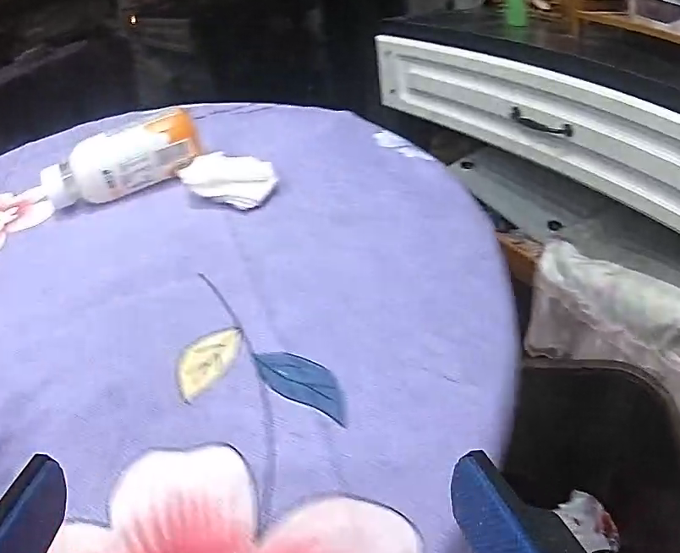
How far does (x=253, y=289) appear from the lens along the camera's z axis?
300mm

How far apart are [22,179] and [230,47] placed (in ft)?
4.019

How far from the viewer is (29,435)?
0.217 metres

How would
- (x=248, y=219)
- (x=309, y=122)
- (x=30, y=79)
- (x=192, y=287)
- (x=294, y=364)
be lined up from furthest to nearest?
1. (x=30, y=79)
2. (x=309, y=122)
3. (x=248, y=219)
4. (x=192, y=287)
5. (x=294, y=364)

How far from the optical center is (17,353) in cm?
27.0

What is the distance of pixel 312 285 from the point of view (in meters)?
0.299

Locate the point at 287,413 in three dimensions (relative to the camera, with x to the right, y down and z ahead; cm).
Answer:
(-2.2, 6.0, 22.3)

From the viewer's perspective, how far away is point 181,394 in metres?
0.236

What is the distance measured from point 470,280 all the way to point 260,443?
151mm

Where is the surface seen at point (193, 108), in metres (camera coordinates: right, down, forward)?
(-0.182, -0.219, 0.627)

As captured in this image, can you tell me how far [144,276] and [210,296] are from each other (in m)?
0.058

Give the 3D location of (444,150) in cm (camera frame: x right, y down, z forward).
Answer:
(23.0, -27.1, 109.3)

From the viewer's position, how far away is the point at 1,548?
0.221ft

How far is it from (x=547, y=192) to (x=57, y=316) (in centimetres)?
87.8

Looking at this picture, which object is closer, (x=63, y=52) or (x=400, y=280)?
(x=400, y=280)

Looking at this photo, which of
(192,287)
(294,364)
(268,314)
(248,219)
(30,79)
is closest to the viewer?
(294,364)

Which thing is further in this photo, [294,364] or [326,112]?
[326,112]

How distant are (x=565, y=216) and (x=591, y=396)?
0.490 metres

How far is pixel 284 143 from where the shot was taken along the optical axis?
481mm

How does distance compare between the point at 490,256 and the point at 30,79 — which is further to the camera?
the point at 30,79

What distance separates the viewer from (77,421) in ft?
0.732

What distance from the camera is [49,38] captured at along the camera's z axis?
1639 mm

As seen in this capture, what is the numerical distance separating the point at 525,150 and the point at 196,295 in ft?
2.065
